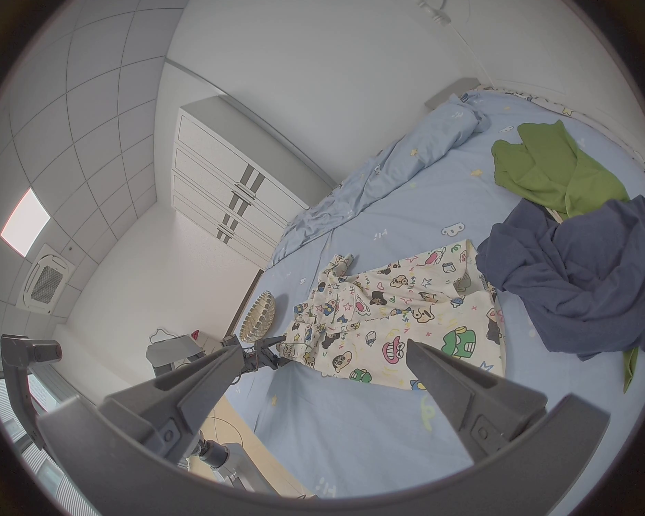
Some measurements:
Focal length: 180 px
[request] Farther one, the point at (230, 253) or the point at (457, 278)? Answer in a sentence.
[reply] Measured from the camera, the farther of the point at (230, 253) and the point at (457, 278) is the point at (230, 253).
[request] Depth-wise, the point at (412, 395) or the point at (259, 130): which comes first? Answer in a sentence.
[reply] When the point at (412, 395) and the point at (259, 130) are compared by distance to the camera, the closer is the point at (412, 395).
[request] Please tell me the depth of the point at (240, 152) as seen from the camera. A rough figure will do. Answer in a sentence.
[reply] The camera sees the point at (240, 152) at a depth of 4 ft.
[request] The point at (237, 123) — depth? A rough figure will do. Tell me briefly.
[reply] The point at (237, 123) sits 4 ft from the camera.
